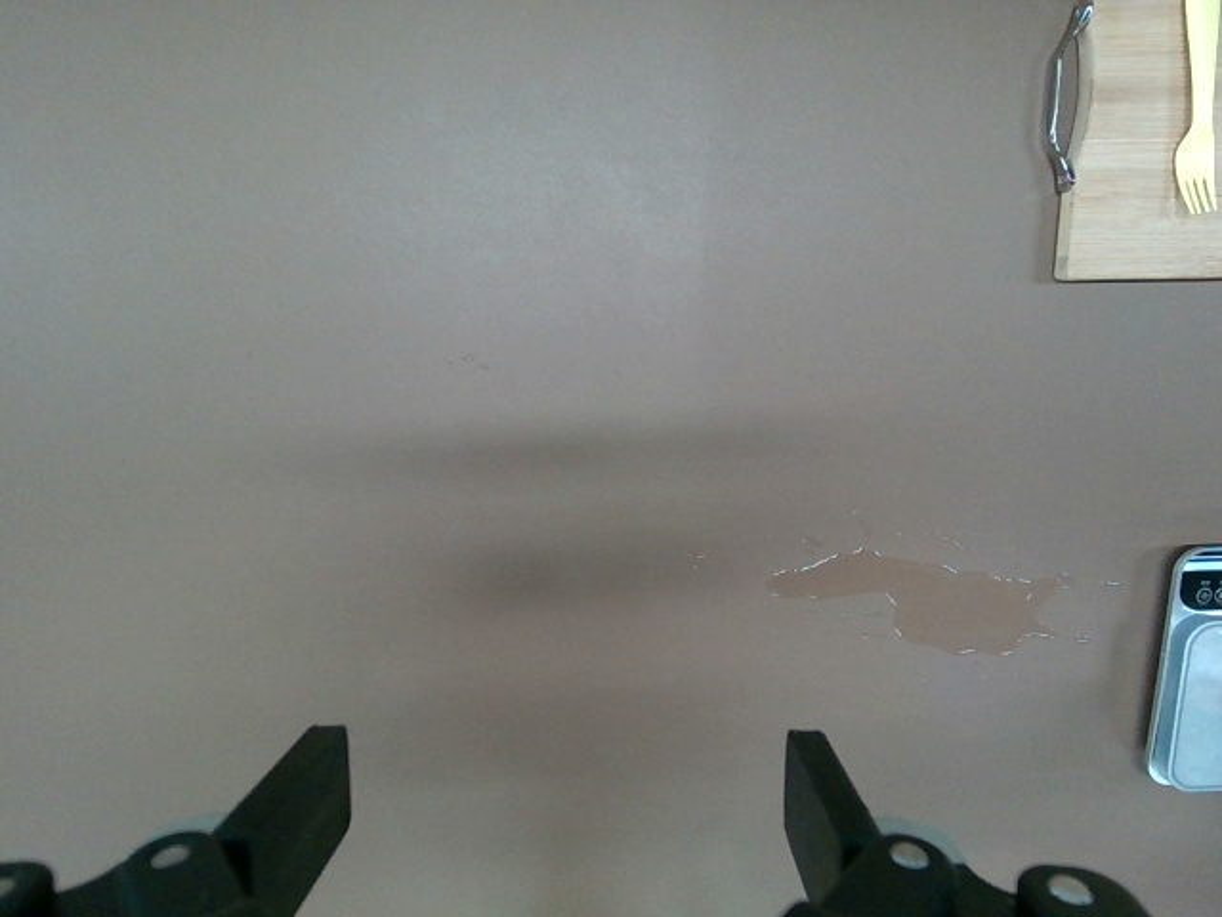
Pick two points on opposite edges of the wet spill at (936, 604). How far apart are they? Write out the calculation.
True span ≈ 22.0 cm
Edges: (770, 581), (1038, 619)
Apparent span = √((1038 - 770)² + (619 - 581)²) = 271 px
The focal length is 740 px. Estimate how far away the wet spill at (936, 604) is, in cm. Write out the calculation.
Depth = focal length · true span / apparent span = 740 · 22.0 / 271 = 60.1 cm
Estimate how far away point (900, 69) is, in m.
0.49
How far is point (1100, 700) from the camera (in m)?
0.60
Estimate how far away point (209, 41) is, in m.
0.47
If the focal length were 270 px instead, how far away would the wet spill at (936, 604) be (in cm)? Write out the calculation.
Depth = focal length · true span / apparent span = 270 · 22.0 / 271 = 21.9 cm
